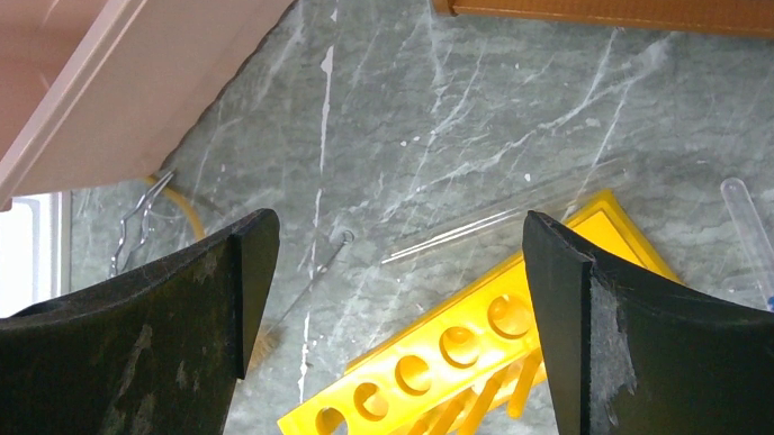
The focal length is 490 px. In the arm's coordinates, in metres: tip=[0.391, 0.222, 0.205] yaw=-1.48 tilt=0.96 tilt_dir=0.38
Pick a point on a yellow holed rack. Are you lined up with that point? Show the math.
Yellow holed rack: at (460, 364)
Going straight down, the gripper lands at: (520, 200)
Error right in the image ~ -0.014 m
Error up in the image ~ -0.082 m
Image right, in the arm's axes = (cos(yaw), sin(yaw)) = (cos(-1.48), sin(-1.48)) = (0.091, -0.996)
Image up, in the arm's axes = (-sin(yaw), cos(yaw)) = (0.996, 0.091)
Move = error right * image right + error up * image up = -0.014 * (0.091, -0.996) + (-0.082) * (0.996, 0.091) = (-0.083, 0.006) m
New position = tip + move = (0.391, 0.222) + (-0.083, 0.006) = (0.308, 0.228) m
Length of the move = sqrt((-0.083)**2 + 0.006**2) = 0.083 m
Lined up (within 0.02 m)? 0.083 >= 0.02, so no
